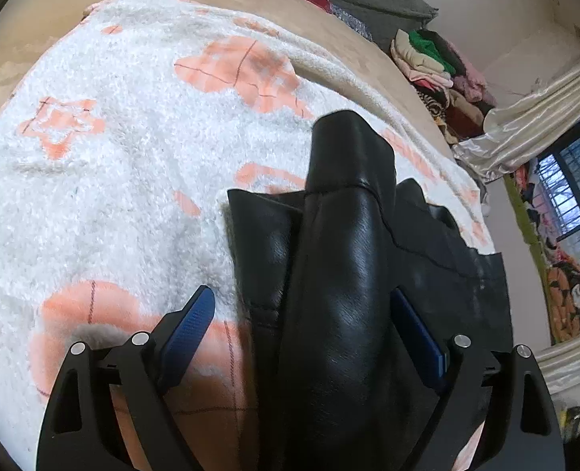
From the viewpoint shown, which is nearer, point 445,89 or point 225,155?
point 225,155

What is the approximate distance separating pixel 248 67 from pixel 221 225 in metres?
0.158

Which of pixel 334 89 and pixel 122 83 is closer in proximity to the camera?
pixel 122 83

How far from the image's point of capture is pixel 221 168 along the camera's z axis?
0.465ft

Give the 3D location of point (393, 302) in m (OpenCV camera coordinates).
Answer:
(0.044, 0.030, 0.097)

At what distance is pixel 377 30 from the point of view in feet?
3.967

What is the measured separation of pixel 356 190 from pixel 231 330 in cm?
8.2

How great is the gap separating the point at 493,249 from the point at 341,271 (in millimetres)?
787

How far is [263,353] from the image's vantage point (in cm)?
9.3

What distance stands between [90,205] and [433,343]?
151 millimetres

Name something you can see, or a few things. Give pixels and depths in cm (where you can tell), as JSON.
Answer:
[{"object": "curtain", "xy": [540, 111]}, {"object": "tan bed", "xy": [341, 52], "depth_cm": 51.0}, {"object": "black leather garment", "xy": [341, 291], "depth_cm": 7.9}, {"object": "white fleece blanket", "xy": [121, 171], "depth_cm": 10.1}]

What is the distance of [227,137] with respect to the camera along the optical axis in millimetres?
154

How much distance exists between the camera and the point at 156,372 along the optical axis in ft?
0.194

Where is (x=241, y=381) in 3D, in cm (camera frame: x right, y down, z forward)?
(-2.3, 6.8, 9.8)

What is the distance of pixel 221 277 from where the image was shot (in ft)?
0.376

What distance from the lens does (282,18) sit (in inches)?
15.66

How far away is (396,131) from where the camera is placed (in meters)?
0.393

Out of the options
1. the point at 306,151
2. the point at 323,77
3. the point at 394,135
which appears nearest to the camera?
the point at 306,151
